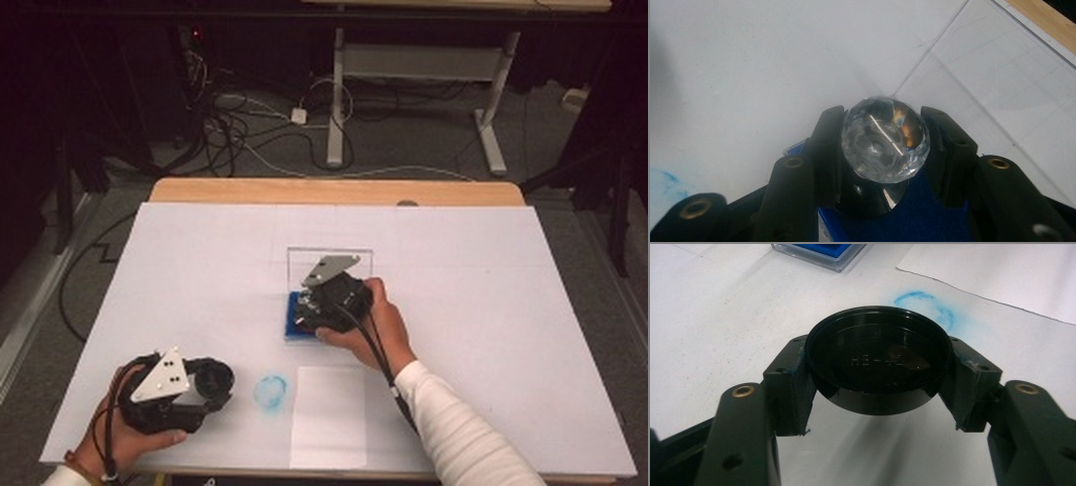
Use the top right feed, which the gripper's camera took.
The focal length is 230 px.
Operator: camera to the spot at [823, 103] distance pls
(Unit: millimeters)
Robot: 178
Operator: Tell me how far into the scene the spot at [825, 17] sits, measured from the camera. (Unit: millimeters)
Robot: 223
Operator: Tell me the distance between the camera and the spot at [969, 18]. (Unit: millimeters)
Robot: 254
